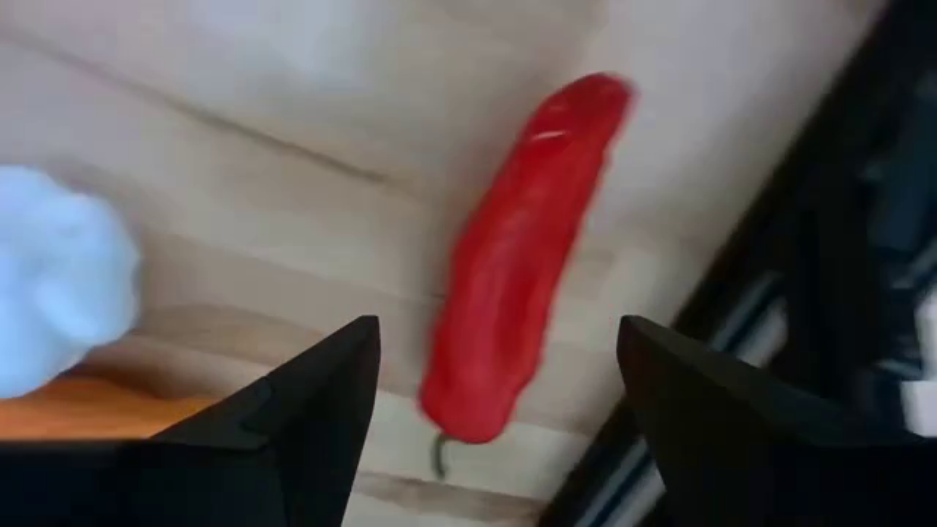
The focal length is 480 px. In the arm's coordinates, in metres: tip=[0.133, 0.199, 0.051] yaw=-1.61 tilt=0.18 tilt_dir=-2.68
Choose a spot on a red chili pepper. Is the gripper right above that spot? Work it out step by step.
Red chili pepper: pixel (521, 264)
Going straight down, the gripper lands at: (491, 264)
Error right in the image ≈ 0.009 m
Error up in the image ≈ -0.001 m
Image right, in the arm's axes = (cos(yaw), sin(yaw)) = (cos(-1.61), sin(-1.61)) = (-0.039, -0.999)
Image up, in the arm's axes = (-sin(yaw), cos(yaw)) = (0.999, -0.039)
Move = error right × image right + error up × image up = 0.009 × (-0.039, -0.999) + (-0.001) × (0.999, -0.039) = (-0.001, -0.009) m
New position = tip + move = (0.133, 0.199) + (-0.001, -0.009) = (0.132, 0.190) m
Length of the move = √((-0.001)² + (-0.009)²) = 0.009 m
Lined up (within 0.02 m)? 0.009 < 0.02, so yes
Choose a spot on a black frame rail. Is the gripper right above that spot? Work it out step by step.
Black frame rail: pixel (820, 293)
Going straight down, the gripper lands at: (491, 264)
Error right in the image ≈ 0.100 m
Error up in the image ≈ -0.010 m
Image right, in the arm's axes = (cos(yaw), sin(yaw)) = (cos(-1.61), sin(-1.61)) = (-0.039, -0.999)
Image up, in the arm's axes = (-sin(yaw), cos(yaw)) = (0.999, -0.039)
Move = error right × image right + error up × image up = 0.100 × (-0.039, -0.999) + (-0.010) × (0.999, -0.039) = (-0.014, -0.100) m
New position = tip + move = (0.133, 0.199) + (-0.014, -0.100) = (0.119, 0.099) m
Length of the move = √((-0.014)² + (-0.100)²) = 0.101 m
Lined up (within 0.02 m)? 0.101 ≥ 0.02, so no
